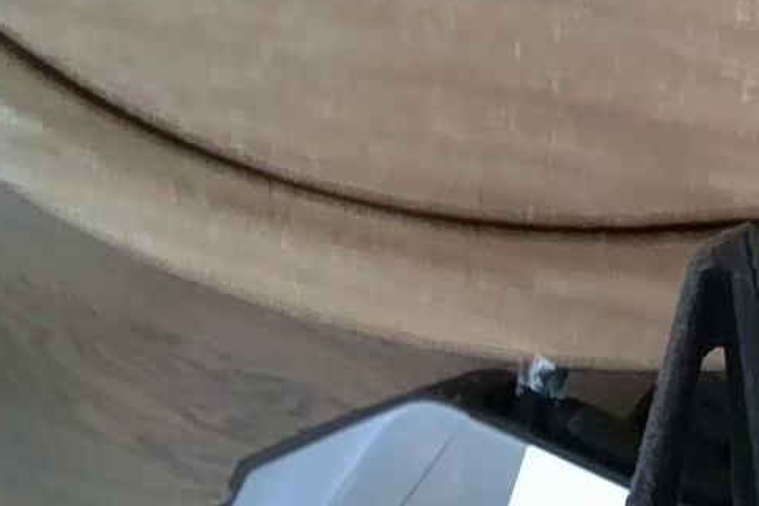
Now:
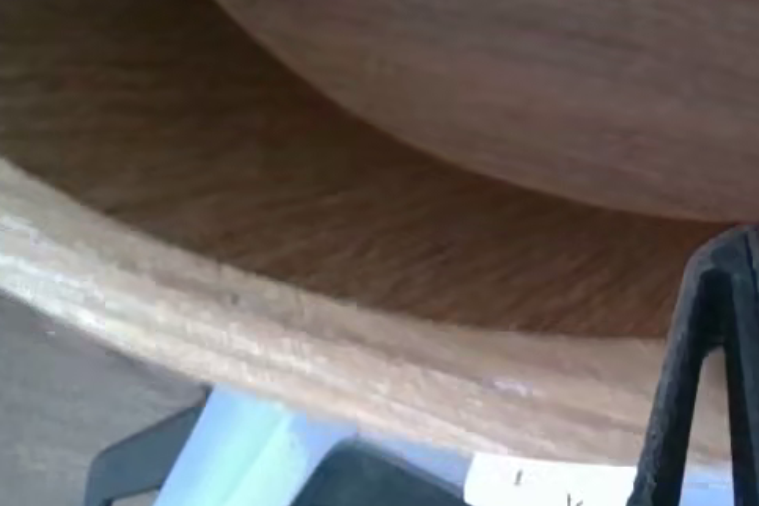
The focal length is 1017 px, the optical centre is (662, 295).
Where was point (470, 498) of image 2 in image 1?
out of view
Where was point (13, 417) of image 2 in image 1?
[47, 502]
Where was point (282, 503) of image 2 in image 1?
out of view
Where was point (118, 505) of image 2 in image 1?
out of view
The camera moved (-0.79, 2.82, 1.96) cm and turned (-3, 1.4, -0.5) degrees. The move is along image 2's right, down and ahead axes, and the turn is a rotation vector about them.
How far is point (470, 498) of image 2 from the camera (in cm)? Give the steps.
In image 1: out of view, so can't triangulate
Depth ≈ 56.1 cm
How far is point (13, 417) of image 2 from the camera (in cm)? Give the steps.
In image 1: (47, 502)
Lens distortion: small
Corrected for the turn = (47, 502) rotated by (3, -1.4, 0.5) degrees = (17, 444)
Disparity in y = 444 - 417 = 27 px
Pixels from centre = 444 - 295 = 149 px
Depth = (focal length · move down - pixels from centre · move ahead) / disparity = (1017 · 2.82 - 149 · 1.96) / 27 = (2867.94 - 292.04) / 27 = 2575.9 / 27 = 95.4 cm
